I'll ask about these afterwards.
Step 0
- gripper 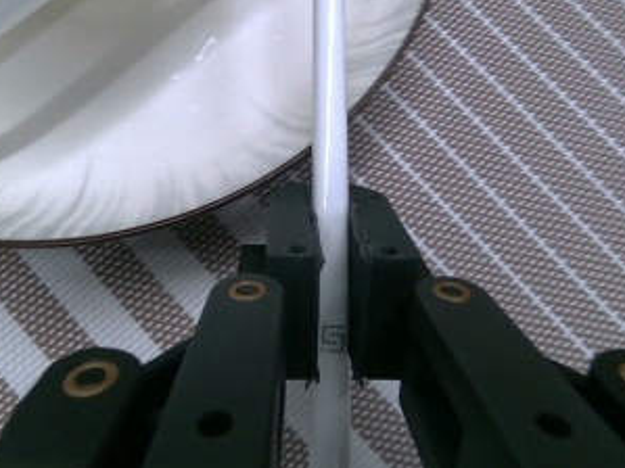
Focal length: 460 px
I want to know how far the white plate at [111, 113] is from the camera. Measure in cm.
It's roughly 11.8cm from the lens.
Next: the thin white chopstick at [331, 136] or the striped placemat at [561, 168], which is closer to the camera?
Pretty sure it's the thin white chopstick.
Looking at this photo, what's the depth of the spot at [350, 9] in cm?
That's 12.1cm.
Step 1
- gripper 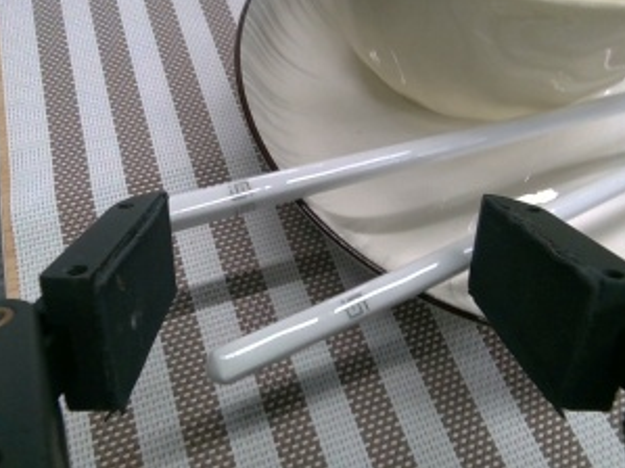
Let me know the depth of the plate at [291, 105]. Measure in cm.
Depth: 15.7cm.
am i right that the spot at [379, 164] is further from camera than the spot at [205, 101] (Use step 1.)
no
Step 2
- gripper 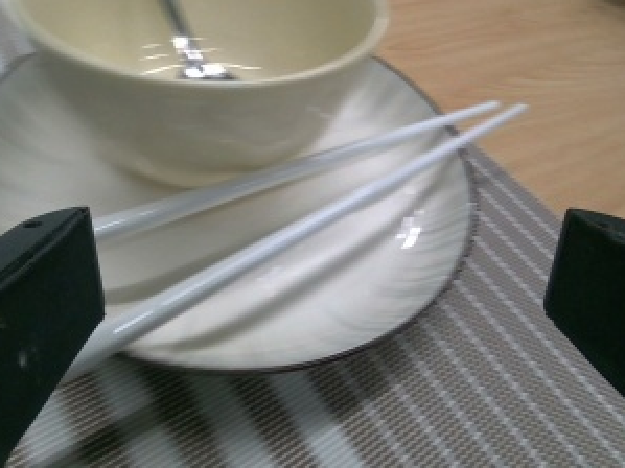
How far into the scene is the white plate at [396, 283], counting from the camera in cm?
Somewhere near 16.0cm.
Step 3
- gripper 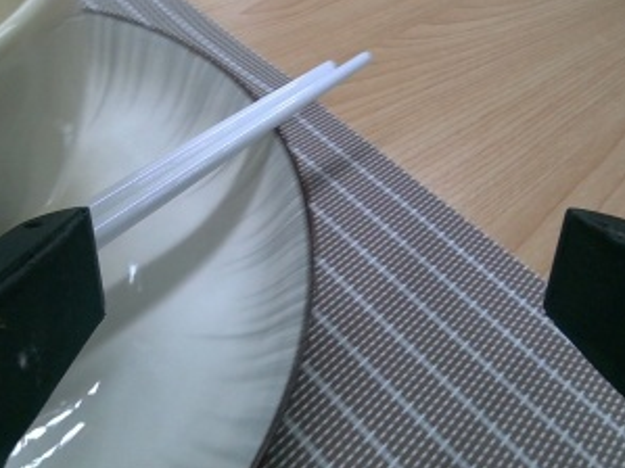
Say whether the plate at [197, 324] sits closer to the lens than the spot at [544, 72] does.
yes
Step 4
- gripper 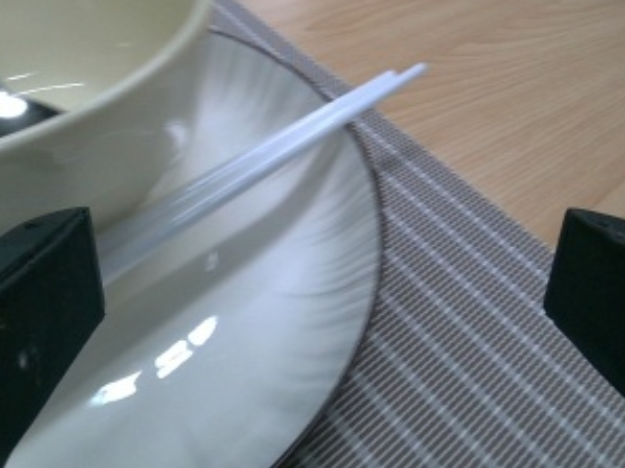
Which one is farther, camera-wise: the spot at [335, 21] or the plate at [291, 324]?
The spot at [335, 21] is further away.
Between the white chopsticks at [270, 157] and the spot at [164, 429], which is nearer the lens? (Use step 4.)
the spot at [164, 429]
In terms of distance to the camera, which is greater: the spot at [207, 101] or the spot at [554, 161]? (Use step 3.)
It would be the spot at [554, 161].
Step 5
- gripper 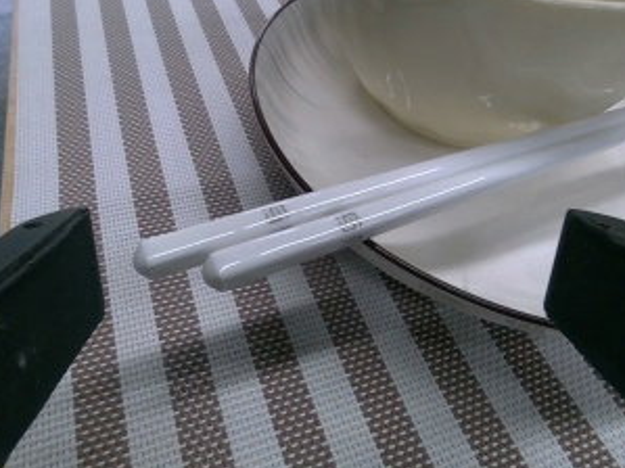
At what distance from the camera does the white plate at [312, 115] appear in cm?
Somewhere near 17.1cm.
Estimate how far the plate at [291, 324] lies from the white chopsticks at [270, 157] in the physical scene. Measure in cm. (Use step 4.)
Approximately 4.9cm.
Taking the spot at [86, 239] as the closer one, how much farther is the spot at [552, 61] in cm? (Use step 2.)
Just about 24.4cm.
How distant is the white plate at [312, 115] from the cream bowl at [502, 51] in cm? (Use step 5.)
~7.3cm
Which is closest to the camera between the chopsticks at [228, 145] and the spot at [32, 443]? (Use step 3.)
The spot at [32, 443] is the nearer one.
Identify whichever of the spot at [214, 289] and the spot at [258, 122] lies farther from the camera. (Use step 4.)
The spot at [258, 122] lies farther out.
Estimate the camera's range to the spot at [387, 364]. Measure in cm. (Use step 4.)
13.6cm or so.
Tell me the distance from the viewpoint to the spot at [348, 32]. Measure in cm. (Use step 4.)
24.0cm from the camera.
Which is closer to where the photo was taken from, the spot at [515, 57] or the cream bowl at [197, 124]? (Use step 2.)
The cream bowl at [197, 124] is in front.
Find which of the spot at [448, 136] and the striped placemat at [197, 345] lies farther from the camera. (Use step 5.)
The spot at [448, 136] is deeper.
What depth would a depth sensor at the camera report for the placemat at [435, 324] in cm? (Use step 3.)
13.2cm from the camera.
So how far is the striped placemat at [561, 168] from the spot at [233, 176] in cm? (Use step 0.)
roughly 9.6cm
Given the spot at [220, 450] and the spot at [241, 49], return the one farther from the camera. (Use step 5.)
The spot at [241, 49], by depth.
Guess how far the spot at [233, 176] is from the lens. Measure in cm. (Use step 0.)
Depth: 10.0cm.
